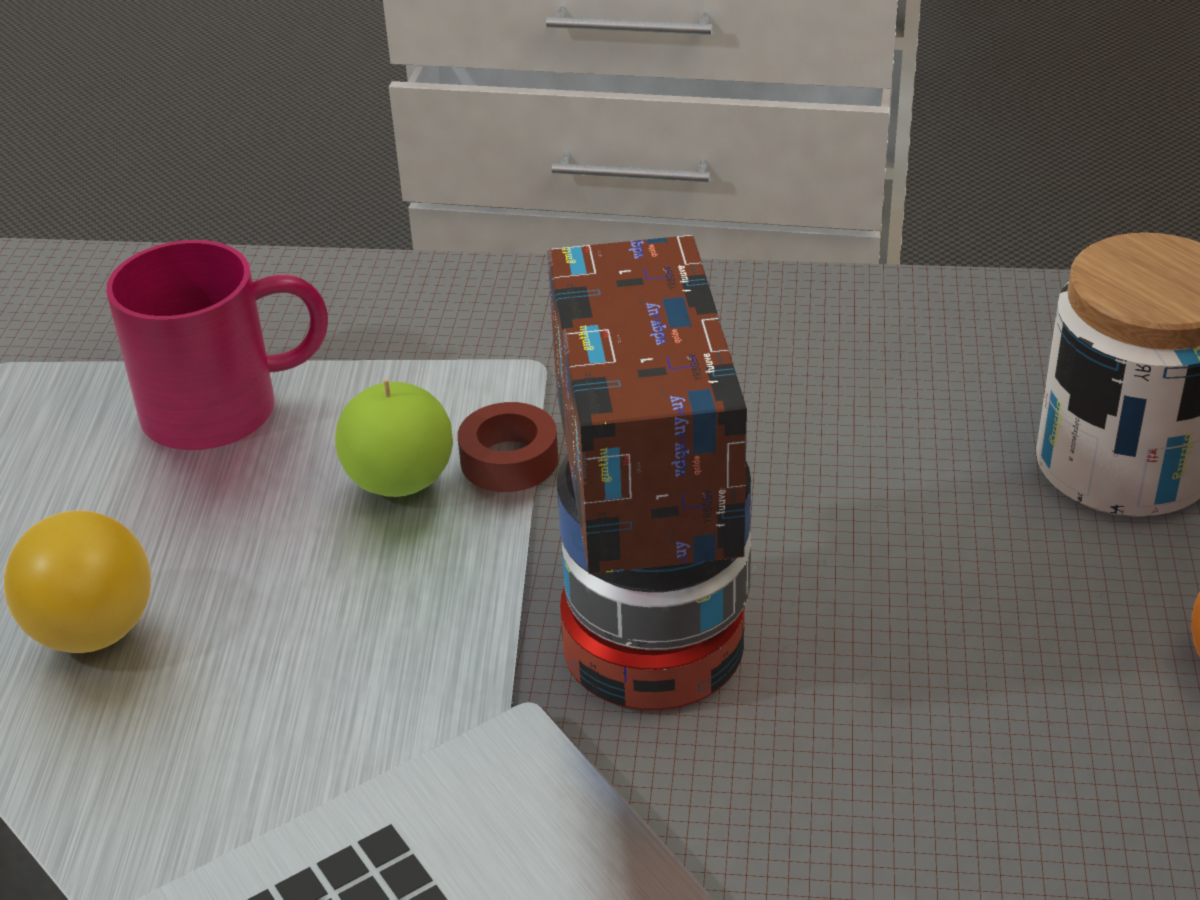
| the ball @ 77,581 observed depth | 82 cm |
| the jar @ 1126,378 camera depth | 85 cm |
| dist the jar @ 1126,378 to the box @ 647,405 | 28 cm |
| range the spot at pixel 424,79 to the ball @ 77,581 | 130 cm |
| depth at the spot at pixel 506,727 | 80 cm |
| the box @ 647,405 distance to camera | 69 cm |
